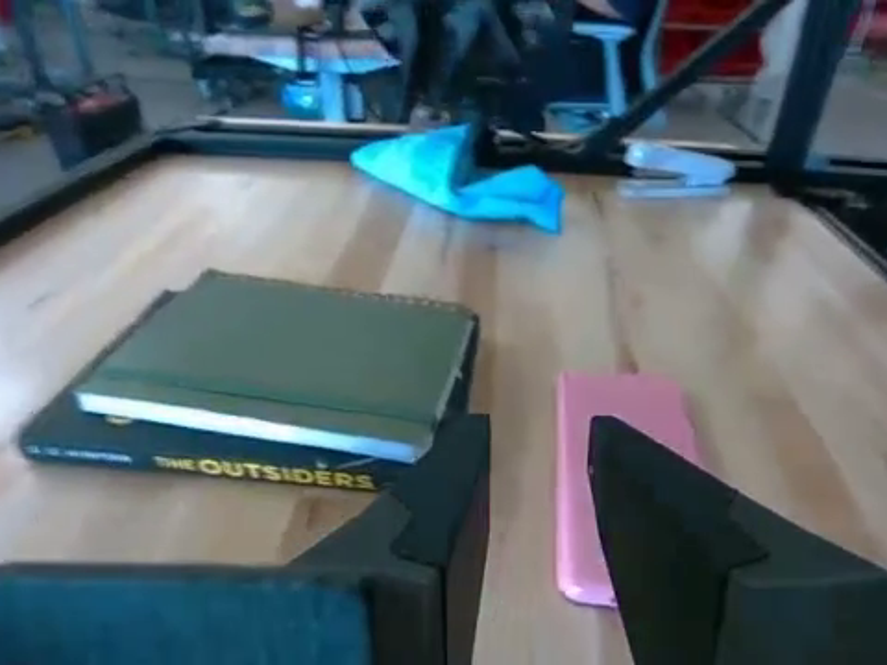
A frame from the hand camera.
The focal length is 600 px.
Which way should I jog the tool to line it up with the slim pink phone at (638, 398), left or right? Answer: My answer: right.
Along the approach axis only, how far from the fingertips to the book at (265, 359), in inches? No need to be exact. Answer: The book at (265, 359): 8 in.
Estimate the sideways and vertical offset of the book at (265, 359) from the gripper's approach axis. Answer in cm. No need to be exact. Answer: You'd move 12 cm left and 6 cm down.
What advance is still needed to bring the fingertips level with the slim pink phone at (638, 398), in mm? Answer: 221 mm ahead.
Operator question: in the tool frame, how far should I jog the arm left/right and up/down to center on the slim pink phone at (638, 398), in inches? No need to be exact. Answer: Shift 3 in right and 4 in down.
